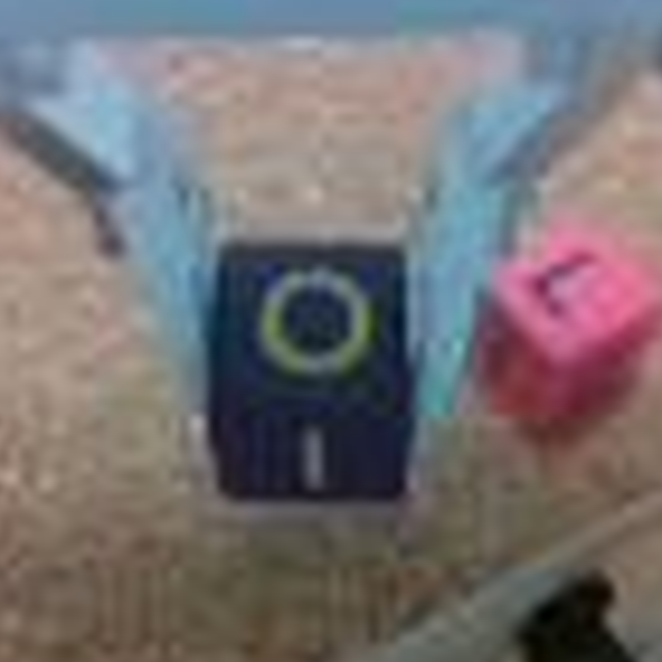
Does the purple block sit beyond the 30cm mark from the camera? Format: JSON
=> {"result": false}
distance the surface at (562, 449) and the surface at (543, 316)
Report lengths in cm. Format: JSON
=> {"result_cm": 3.9}
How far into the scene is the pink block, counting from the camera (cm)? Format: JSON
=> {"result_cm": 22.5}
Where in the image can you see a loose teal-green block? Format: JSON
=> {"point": null}
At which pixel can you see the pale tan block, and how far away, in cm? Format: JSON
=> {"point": null, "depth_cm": null}
